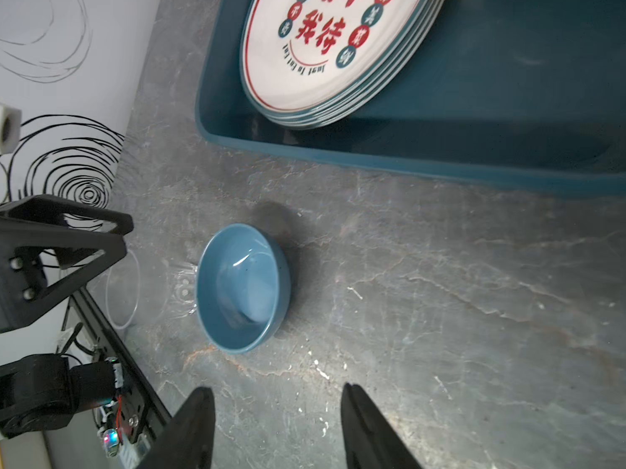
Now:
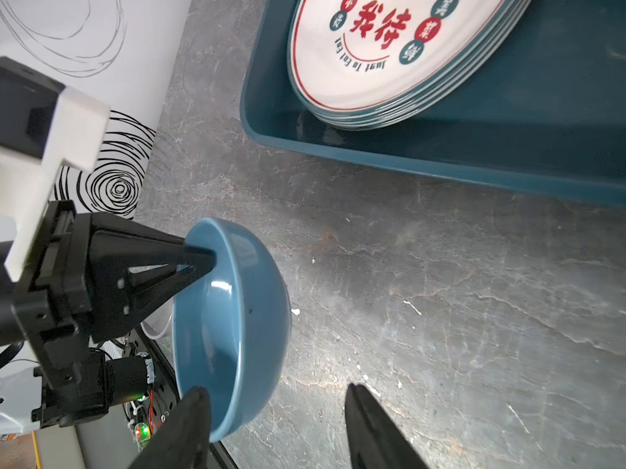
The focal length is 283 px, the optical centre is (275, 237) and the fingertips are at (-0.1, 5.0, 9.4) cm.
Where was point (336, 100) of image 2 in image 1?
[281, 101]
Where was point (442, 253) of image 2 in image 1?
[379, 241]
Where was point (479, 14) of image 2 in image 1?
[395, 21]
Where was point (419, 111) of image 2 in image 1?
[352, 110]
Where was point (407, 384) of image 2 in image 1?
[351, 365]
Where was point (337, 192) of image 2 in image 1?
[289, 189]
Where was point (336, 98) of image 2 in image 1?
[282, 99]
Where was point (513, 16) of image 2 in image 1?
[425, 23]
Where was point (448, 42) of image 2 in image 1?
[372, 47]
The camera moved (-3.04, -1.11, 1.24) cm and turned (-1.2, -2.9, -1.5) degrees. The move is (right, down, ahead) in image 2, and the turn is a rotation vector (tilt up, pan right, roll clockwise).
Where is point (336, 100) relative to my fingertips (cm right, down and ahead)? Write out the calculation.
In image 1: (281, 101)
Lens distortion: small
With the camera's turn undone = (281, 101) rotated by (1.2, 2.9, 1.5) degrees = (299, 94)
Parallax in x = 299 - 336 = -37 px
Pixels from centre = 299 - 275 = 24 px
Depth = (focal length * move right - pixels from centre * move ahead) / parallax = (283 * (-3.04) - 24 * 1.24) / (-37) = (-860.32 - 29.76) / (-37) = -890.08 / (-37) = 24.1 cm
Right of the camera: about 5.2 cm
Down from the camera: about -11.0 cm
Offset = (right, down, depth) - fingertips = (5.2, -11.0, 24.1) - (-0.1, 5.0, 9.4) = (5.3, -16.0, 14.7) cm
Would closing now pinch that exact spot? no
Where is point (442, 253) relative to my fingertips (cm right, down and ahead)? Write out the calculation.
In image 1: (379, 241)
Lens distortion: small
With the camera's turn undone = (379, 241) rotated by (1.2, 2.9, 1.5) degrees = (395, 238)
Parallax in x = 395 - 442 = -47 px
Pixels from centre = 395 - 275 = 120 px
Depth = (focal length * move right - pixels from centre * move ahead) / parallax = (283 * (-3.04) - 120 * 1.24) / (-47) = (-860.32 - 148.8) / (-47) = -1009.12 / (-47) = 21.5 cm
Right of the camera = (x - centre x) * depth / focal length = (442 - 275) * 21.5 / 283 = 12.7 cm
Down from the camera = (y - centre y) * depth / focal length = (253 - 237) * 21.5 / 283 = 1.2 cm
Offset = (right, down, depth) - fingertips = (12.7, 1.2, 21.5) - (-0.1, 5.0, 9.4) = (12.8, -3.8, 12.1) cm
Would closing now pinch that exact spot? no
